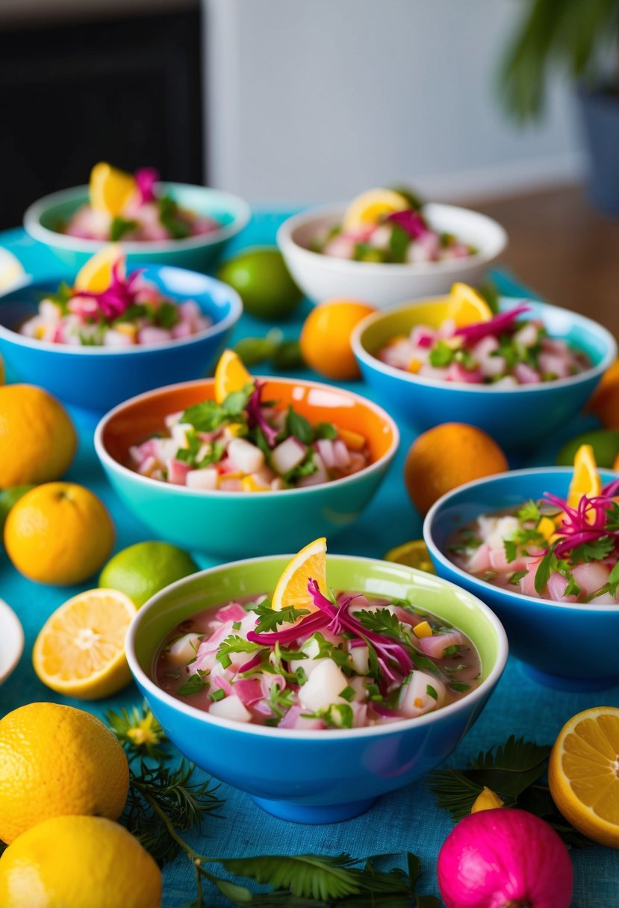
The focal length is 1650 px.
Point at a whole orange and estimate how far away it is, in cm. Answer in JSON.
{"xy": [449, 461], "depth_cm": 92.9}
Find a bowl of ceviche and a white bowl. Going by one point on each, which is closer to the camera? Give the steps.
Bowl of ceviche: pixel (316, 675), depth ~ 69.7 cm
White bowl: pixel (387, 275), depth ~ 116.1 cm
Depths: 69.7 < 116.1
Closer: bowl of ceviche
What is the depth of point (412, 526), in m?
0.963
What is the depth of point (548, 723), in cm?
79.8
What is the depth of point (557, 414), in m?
1.000
